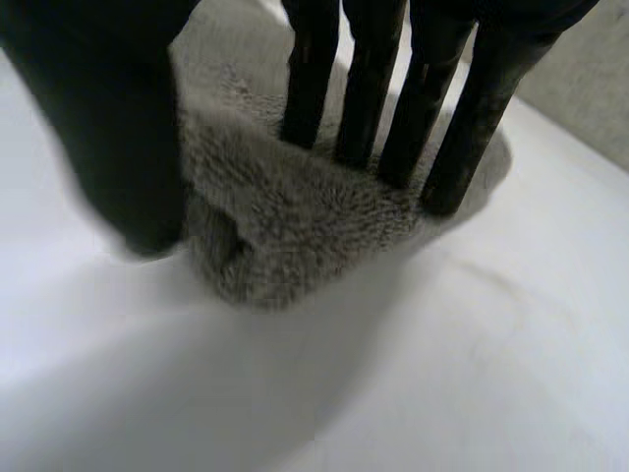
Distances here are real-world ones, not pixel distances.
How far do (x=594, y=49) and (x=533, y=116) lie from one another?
0.117 meters

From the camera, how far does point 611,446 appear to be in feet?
0.538

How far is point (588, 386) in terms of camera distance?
18.2cm

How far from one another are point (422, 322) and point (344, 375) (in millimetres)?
47

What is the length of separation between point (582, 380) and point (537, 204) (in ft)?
0.552

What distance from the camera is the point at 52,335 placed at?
128mm

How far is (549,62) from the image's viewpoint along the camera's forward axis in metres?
0.584

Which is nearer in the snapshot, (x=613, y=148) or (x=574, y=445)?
(x=574, y=445)

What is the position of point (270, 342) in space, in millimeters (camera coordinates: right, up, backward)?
(-15, -42, -146)

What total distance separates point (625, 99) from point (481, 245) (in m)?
0.493

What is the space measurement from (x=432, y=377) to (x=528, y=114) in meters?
0.547

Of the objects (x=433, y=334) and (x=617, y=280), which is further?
(x=617, y=280)

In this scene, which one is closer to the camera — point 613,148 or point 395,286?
point 395,286

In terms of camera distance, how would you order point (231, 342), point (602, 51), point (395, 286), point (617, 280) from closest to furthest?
point (231, 342) → point (395, 286) → point (617, 280) → point (602, 51)

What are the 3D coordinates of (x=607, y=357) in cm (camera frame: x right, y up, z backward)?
(15.7, -6.6, -20.3)

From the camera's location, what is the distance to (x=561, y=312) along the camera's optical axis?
216 millimetres

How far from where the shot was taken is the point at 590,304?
233 millimetres

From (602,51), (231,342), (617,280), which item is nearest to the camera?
(231,342)

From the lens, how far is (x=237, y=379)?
0.134 metres

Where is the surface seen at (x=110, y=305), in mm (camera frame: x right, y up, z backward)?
(-73, -26, -139)

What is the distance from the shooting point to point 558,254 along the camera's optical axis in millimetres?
264

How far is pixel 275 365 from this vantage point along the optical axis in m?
0.141

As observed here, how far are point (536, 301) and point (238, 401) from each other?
0.172 metres
